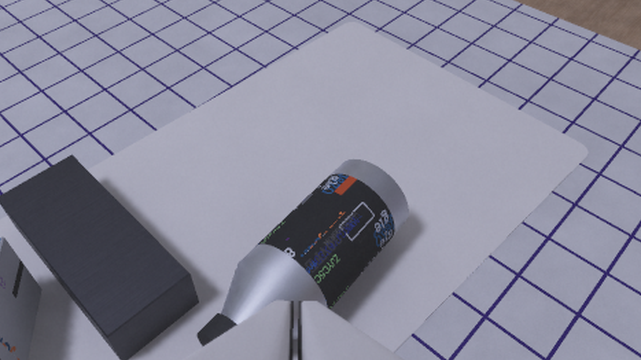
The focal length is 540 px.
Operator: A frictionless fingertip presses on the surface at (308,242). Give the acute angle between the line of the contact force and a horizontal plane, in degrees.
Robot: 83 degrees
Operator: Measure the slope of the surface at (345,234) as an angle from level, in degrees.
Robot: 32 degrees
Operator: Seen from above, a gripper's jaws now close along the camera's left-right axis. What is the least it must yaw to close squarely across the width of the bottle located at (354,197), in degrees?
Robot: 37 degrees
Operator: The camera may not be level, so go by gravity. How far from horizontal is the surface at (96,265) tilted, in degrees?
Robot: 0 degrees
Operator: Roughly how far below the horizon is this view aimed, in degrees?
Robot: 49 degrees
